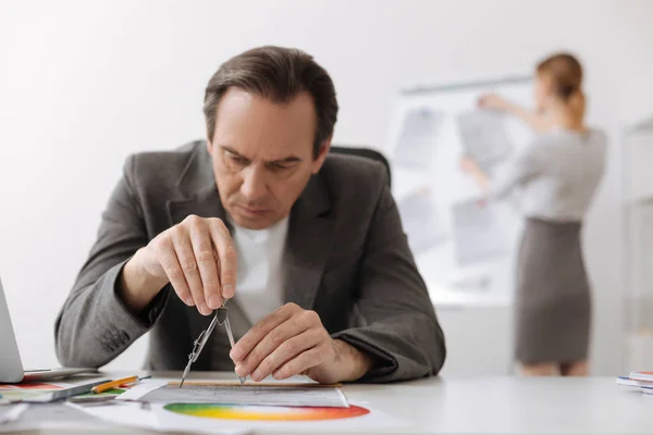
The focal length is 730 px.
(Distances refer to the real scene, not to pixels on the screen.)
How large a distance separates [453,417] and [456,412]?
1.2 inches

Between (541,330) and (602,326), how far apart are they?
81 cm

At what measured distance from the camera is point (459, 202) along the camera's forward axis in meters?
3.34

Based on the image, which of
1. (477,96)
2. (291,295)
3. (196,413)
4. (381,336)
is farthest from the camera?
(477,96)

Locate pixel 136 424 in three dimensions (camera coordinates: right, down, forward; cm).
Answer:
(-15, 16, 56)

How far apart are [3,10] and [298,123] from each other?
9.38ft

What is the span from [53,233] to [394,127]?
1.70 metres

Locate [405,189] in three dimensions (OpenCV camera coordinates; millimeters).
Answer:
(370, -130, 3418)

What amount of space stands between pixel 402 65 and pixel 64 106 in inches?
64.2

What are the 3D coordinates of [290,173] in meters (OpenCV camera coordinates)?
(-0.06, -0.07, 1.24)

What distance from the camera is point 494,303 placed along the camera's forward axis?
3.25 meters

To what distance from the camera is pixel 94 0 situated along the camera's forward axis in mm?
3521

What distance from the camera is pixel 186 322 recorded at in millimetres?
1290

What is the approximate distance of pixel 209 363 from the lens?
1311 millimetres

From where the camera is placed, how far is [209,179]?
52.2 inches

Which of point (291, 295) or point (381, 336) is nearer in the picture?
point (381, 336)

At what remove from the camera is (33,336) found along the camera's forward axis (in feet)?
11.3

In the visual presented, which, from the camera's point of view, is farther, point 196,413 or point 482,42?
point 482,42

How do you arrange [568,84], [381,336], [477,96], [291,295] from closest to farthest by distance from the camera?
[381,336], [291,295], [568,84], [477,96]

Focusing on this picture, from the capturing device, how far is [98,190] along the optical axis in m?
3.48

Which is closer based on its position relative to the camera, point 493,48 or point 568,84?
point 568,84

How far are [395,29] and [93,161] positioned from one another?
1.57 meters

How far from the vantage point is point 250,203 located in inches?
48.1
